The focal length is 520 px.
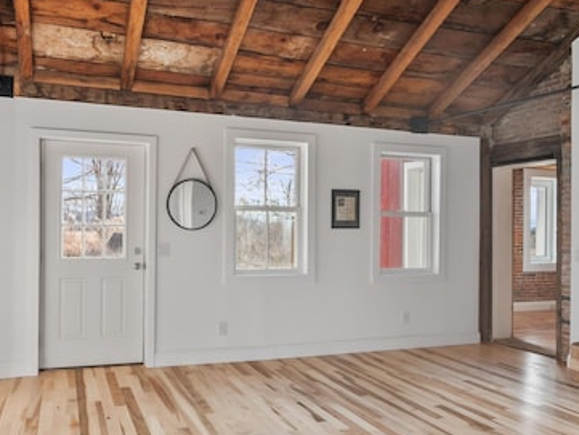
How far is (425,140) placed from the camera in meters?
5.79

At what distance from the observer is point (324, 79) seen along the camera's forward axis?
16.4ft

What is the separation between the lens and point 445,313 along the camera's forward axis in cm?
585

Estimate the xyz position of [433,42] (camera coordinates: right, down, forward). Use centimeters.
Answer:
(126, -155, 477)

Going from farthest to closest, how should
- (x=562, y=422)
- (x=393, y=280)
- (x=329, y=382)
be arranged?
(x=393, y=280), (x=329, y=382), (x=562, y=422)

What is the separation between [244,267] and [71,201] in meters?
1.71

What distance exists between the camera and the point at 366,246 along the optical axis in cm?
546

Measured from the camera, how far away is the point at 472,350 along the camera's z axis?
5.65 meters

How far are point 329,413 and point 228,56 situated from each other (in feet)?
9.34

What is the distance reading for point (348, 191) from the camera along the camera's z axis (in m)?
5.36

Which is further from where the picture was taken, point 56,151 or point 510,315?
point 510,315

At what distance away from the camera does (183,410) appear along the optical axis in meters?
3.51

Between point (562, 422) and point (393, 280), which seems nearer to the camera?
point (562, 422)

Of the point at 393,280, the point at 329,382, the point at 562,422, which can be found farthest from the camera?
the point at 393,280

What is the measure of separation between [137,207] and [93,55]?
1.36 metres

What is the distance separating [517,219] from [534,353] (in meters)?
3.35

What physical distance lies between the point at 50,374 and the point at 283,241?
2.43 m

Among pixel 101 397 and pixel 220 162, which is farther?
pixel 220 162

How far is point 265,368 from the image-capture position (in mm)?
4653

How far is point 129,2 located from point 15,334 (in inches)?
111

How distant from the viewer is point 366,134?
5.48m

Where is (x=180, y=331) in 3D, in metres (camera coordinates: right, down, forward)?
(-1.00, 1.03, 4.65)

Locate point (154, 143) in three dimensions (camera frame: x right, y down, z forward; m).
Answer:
(-1.21, -0.66, 4.57)
